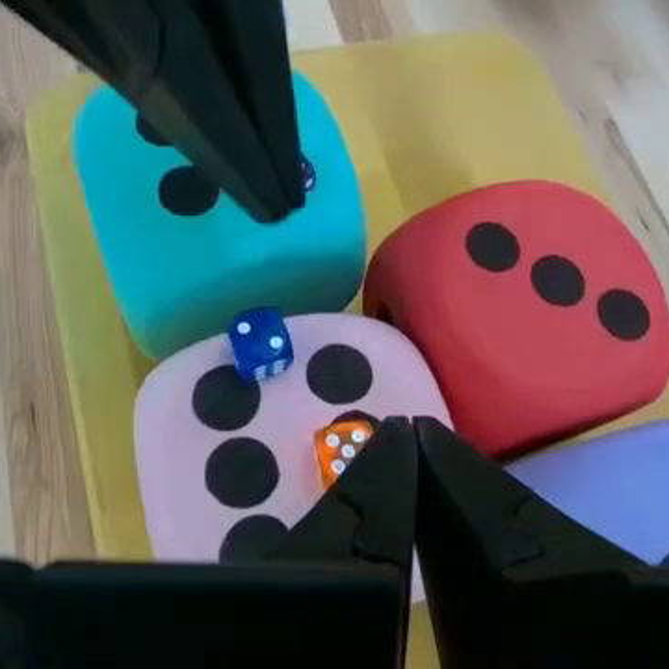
Width of the tiny blue die please. Answer in a sentence.
Answer:
The physical width of the tiny blue die comes out to 15 mm.
What's the depth of the tiny blue die in this frame? Answer in a sentence.
Answer:
The tiny blue die lies at roughly 150 mm from the camera.
